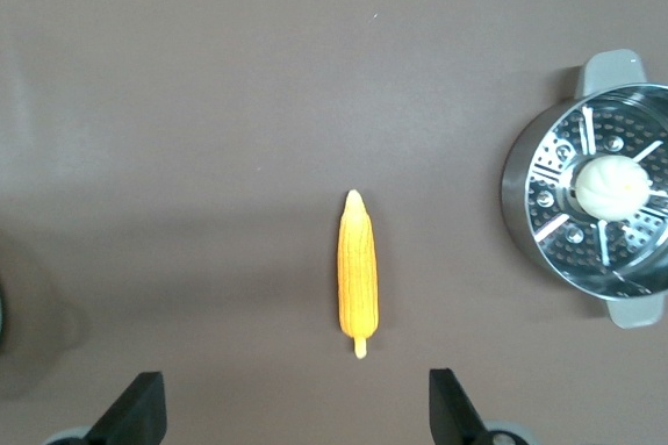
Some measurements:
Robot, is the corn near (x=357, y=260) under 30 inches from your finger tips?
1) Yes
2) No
1
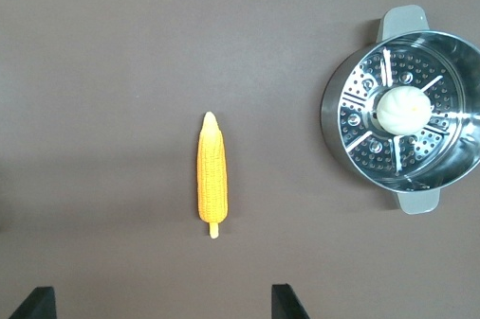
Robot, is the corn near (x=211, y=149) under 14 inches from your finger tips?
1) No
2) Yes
1
